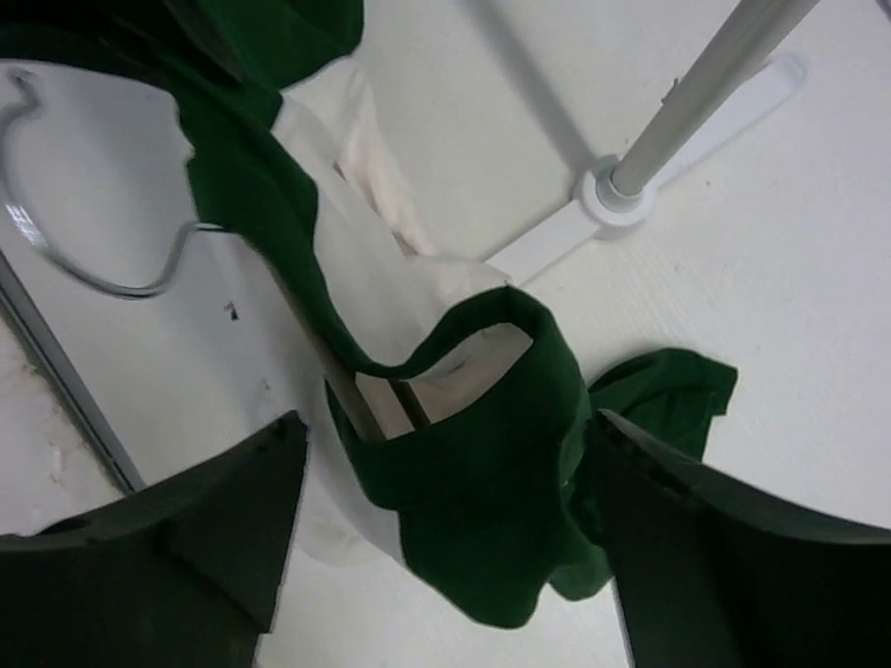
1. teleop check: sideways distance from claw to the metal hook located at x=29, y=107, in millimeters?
left 304 mm
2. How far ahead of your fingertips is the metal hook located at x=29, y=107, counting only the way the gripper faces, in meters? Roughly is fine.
0.31 m
